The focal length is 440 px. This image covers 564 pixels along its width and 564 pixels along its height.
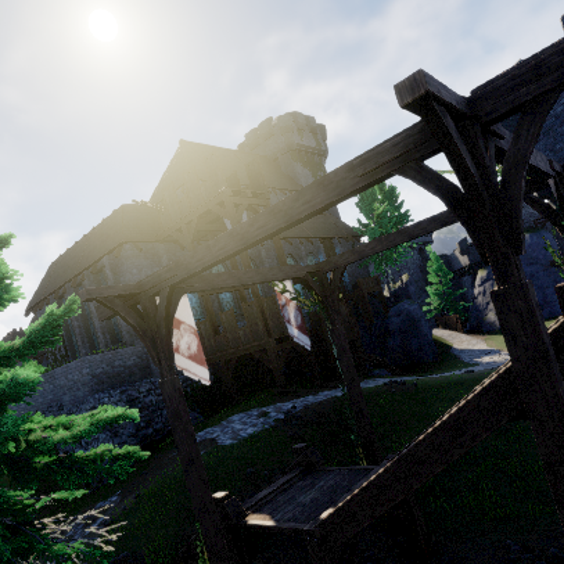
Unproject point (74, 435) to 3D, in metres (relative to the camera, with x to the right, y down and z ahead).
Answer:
(-3.12, 2.32, 6.50)

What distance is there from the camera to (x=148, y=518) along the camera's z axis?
42.6 ft

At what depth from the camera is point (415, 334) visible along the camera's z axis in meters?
40.0

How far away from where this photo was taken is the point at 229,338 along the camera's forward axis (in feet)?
79.5

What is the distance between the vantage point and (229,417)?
19933 mm

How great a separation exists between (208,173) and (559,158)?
16.3 metres

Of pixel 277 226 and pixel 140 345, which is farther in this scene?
pixel 140 345

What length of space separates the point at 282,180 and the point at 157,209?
1948 cm

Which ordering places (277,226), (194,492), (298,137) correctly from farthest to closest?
(298,137) > (194,492) > (277,226)

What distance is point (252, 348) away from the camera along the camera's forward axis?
23123 millimetres

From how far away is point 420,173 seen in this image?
481 centimetres

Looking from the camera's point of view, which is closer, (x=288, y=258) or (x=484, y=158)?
(x=484, y=158)

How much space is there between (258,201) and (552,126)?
15145 millimetres

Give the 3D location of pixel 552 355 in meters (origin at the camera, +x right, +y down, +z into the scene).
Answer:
(2.58, 0.72, 4.17)

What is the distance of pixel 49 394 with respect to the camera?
24676mm

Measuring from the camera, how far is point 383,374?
98.4ft

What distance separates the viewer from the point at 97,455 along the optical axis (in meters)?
7.70

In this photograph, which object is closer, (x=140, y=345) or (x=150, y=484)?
(x=150, y=484)

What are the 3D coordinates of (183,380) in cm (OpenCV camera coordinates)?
(-556, 562, 2465)

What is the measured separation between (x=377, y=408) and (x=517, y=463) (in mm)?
7065

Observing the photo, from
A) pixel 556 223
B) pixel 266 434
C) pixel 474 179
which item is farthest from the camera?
pixel 266 434

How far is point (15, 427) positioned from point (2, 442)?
28.7 inches

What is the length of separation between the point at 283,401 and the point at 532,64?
18.7 m
